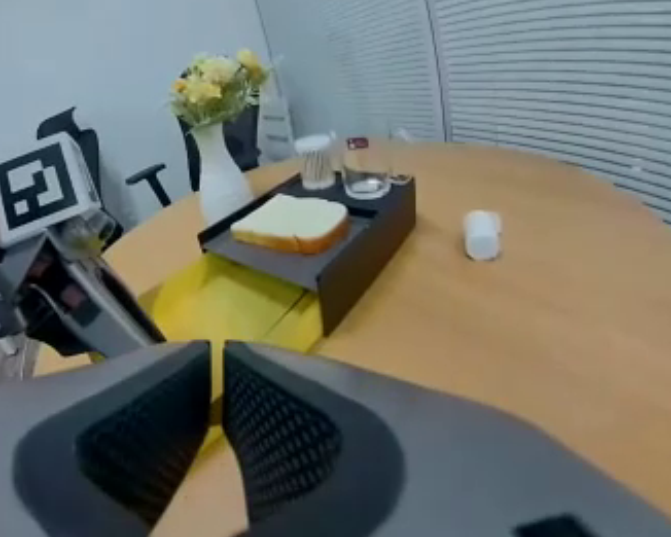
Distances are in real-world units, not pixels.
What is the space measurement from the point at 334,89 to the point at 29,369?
208.4 centimetres

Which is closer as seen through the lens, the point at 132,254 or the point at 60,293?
the point at 60,293

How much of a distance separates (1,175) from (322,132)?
153.4 centimetres

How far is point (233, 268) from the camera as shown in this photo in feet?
1.427

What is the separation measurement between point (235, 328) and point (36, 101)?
6.232 ft

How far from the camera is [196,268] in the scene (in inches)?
15.73

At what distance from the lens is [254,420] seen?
0.092 meters

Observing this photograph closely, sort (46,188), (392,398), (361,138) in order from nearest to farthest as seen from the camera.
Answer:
(392,398)
(46,188)
(361,138)

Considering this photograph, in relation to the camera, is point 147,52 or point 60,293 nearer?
point 60,293

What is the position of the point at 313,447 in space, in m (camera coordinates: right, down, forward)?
(-0.003, 0.042, 0.073)

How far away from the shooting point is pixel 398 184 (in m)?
0.433

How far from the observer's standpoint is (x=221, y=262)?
42.3 centimetres

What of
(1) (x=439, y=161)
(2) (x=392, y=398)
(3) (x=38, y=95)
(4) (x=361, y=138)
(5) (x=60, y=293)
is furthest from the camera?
(3) (x=38, y=95)

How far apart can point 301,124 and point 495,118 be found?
1.131m

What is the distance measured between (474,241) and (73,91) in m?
1.958

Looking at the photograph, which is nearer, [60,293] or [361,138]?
[60,293]

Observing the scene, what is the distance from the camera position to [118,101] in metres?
1.273

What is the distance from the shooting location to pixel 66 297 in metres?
0.160

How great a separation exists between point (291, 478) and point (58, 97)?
2.028 m

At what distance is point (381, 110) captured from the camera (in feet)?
3.573

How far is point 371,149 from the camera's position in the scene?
0.375 meters

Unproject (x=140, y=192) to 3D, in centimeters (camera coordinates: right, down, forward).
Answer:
(-115.2, -43.1, 158.0)

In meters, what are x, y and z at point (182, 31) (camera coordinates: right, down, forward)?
(-0.783, -1.327, 1.270)
